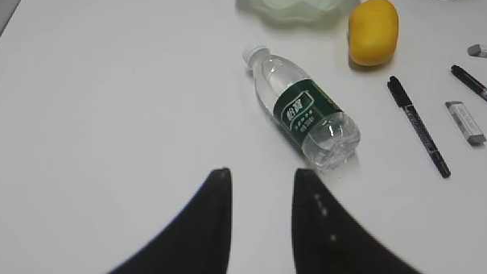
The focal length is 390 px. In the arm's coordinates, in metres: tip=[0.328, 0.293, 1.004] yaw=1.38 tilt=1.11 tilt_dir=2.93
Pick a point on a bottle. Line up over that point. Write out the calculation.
Bottle: pixel (327, 136)
Where the gripper would land: below the image
Offset right in the image ≈ 0.078 m
Offset up in the image ≈ 0.173 m
Image right, in the arm's axes = (cos(yaw), sin(yaw)) = (cos(1.38), sin(1.38)) = (0.190, 0.982)
Image up, in the arm's axes = (-sin(yaw), cos(yaw)) = (-0.982, 0.190)
Move = offset right · image right + offset up · image up = 0.078 · (0.190, 0.982) + 0.173 · (-0.982, 0.190) = (-0.155, 0.109) m
Goal = tip + move = (0.328, 0.293) + (-0.155, 0.109) = (0.173, 0.402) m
Length of the move = √((-0.155)² + 0.109²) = 0.189 m
Lined up before the move (within 0.02 m)? 0.189 ≥ 0.02, so no
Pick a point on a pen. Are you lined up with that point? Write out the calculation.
Pen: pixel (400, 96)
Where the gripper would land: below the image
Offset right in the image ≈ 0.183 m
Offset up in the image ≈ 0.264 m
Image right, in the arm's axes = (cos(yaw), sin(yaw)) = (cos(1.38), sin(1.38)) = (0.190, 0.982)
Image up, in the arm's axes = (-sin(yaw), cos(yaw)) = (-0.982, 0.190)
Move = offset right · image right + offset up · image up = 0.183 · (0.190, 0.982) + 0.264 · (-0.982, 0.190) = (-0.224, 0.230) m
Goal = tip + move = (0.328, 0.293) + (-0.224, 0.230) = (0.104, 0.523) m
Length of the move = √((-0.224)² + 0.230²) = 0.321 m
Lined up (within 0.02 m)? 0.321 ≥ 0.02, so no
